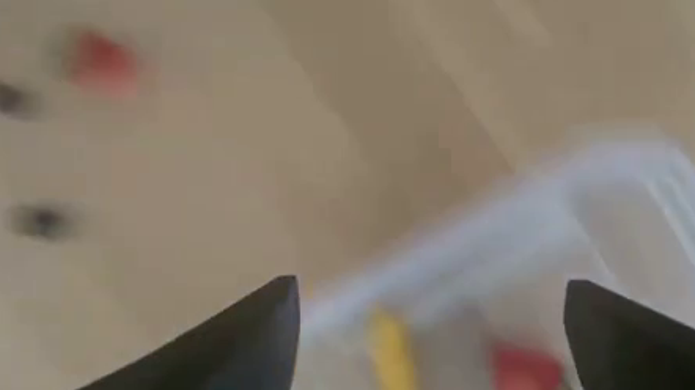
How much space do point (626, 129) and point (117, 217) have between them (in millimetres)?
235

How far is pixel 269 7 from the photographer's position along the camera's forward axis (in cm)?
23.2

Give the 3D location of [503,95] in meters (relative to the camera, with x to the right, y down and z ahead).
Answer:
(0.068, -0.043, 0.217)

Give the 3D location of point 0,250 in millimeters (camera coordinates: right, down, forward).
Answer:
(-170, 28, 261)

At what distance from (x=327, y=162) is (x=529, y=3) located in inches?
4.31

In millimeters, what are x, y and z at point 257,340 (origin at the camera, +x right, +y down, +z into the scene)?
(-14, 23, 81)

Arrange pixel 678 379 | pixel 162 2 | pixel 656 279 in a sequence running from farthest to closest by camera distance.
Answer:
pixel 162 2 → pixel 656 279 → pixel 678 379

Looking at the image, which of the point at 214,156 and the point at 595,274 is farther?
the point at 214,156

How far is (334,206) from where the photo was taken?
232mm

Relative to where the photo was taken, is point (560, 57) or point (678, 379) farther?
point (560, 57)

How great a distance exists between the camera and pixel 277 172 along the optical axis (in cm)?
23.5

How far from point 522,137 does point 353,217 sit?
0.271ft

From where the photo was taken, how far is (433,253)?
0.741 feet

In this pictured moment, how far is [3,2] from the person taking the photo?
0.25 meters

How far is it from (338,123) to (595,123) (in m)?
0.11

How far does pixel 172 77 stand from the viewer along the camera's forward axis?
24.1 cm

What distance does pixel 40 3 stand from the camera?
0.25m

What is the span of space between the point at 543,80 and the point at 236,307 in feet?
0.57

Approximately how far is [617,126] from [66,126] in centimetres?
25.0

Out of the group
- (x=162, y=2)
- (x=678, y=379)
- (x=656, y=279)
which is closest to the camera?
(x=678, y=379)

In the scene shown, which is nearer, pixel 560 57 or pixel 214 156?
pixel 560 57

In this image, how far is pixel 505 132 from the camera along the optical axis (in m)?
0.22

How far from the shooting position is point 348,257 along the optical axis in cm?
23.3
